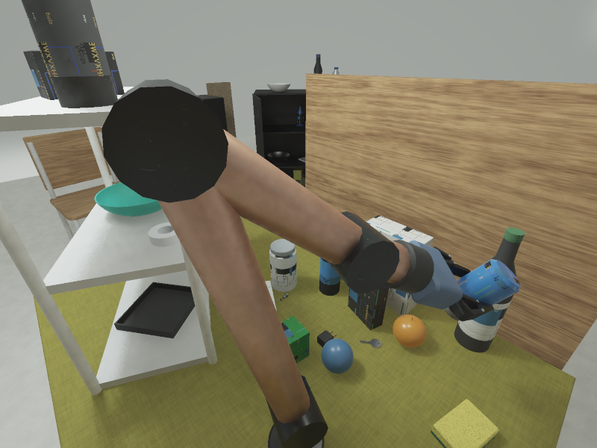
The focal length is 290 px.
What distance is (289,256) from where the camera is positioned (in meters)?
0.797

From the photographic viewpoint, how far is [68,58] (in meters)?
0.391

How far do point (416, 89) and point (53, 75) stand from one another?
0.914 metres

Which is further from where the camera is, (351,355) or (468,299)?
(351,355)

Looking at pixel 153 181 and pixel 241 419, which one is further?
pixel 241 419

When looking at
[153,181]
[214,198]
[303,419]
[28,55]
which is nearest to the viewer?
[153,181]

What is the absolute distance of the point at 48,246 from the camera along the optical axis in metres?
2.255

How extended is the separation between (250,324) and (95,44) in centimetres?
43.5

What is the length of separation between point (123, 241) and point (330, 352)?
475 mm

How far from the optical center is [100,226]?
0.642m

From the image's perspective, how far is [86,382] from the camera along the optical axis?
1.884 ft

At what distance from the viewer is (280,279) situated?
82.6cm

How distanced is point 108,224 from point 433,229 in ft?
3.236

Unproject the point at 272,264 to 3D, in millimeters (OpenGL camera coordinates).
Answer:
(-74, -113, -820)

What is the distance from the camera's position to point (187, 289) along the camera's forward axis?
0.825m

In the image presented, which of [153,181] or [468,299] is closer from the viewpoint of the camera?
[153,181]

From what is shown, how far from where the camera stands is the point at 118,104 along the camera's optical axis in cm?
16.3

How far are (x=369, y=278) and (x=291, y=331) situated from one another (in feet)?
1.155

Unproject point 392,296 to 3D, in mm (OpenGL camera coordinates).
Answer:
(248, -189, -773)

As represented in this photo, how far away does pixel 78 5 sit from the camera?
38.0 cm

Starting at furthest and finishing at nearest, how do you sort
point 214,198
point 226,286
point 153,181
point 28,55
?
point 28,55 → point 226,286 → point 214,198 → point 153,181

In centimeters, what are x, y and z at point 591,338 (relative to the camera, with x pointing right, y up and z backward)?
(148.3, -58.0, -149.0)

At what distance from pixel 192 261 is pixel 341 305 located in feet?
2.037
